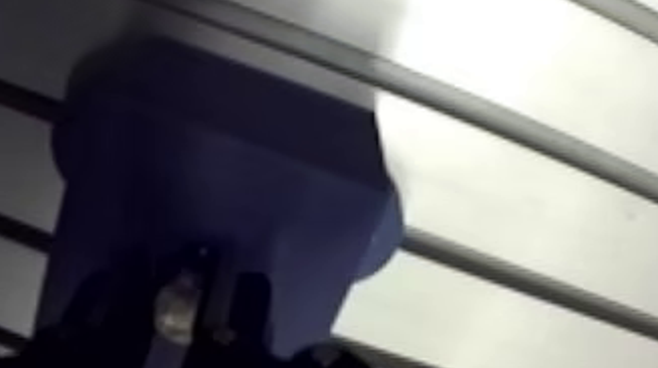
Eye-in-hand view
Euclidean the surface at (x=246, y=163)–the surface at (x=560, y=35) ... 4.6 inches
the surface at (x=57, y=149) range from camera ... 9.3 inches
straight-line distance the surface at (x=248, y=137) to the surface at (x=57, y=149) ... 3.6 inches
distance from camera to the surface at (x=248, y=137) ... 7.0 inches
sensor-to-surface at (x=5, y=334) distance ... 11.3 inches
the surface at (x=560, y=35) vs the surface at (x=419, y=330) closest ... the surface at (x=560, y=35)
